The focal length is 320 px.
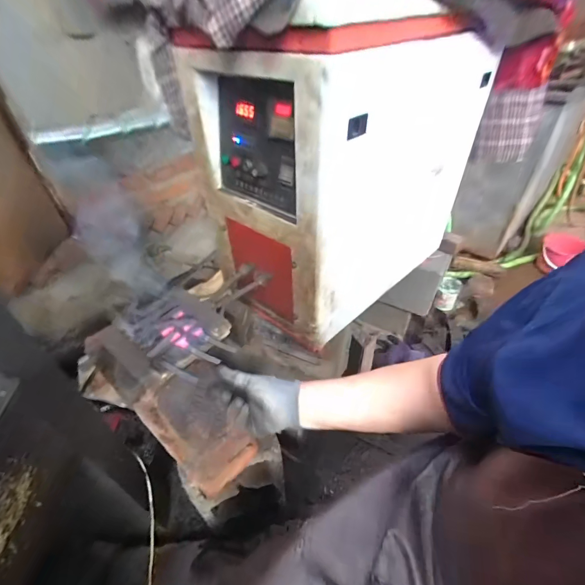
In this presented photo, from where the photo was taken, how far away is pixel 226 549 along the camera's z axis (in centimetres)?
68.9

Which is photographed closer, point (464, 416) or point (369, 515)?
point (464, 416)

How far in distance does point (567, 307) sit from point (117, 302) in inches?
50.50

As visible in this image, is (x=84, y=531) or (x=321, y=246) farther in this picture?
(x=84, y=531)

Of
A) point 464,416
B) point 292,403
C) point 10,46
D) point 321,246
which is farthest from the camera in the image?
point 10,46

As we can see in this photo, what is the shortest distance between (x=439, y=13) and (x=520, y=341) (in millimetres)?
510

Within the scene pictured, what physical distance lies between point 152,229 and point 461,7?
3.919 feet

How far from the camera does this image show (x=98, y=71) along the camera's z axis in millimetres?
1229

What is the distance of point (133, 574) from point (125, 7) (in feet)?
5.321

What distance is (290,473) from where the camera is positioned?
848 millimetres

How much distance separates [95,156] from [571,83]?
1.842 m

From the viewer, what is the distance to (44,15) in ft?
3.736

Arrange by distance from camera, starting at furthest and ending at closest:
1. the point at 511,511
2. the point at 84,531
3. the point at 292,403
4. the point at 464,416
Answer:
the point at 84,531
the point at 292,403
the point at 464,416
the point at 511,511

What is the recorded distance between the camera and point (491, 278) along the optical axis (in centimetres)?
151.9

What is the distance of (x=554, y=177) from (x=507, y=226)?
74.1cm

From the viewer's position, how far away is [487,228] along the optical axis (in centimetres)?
155.8

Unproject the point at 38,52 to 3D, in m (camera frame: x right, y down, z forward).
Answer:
(-0.897, -0.833, 1.207)

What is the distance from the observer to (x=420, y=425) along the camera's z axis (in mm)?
390

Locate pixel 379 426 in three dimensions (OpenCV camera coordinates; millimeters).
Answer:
(114, 178, 408)

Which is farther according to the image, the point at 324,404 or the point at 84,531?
the point at 84,531

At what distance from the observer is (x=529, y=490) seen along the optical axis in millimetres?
200

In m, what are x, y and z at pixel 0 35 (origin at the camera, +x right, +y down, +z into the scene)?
(-0.979, -0.848, 1.150)

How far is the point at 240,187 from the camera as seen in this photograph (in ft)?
2.069
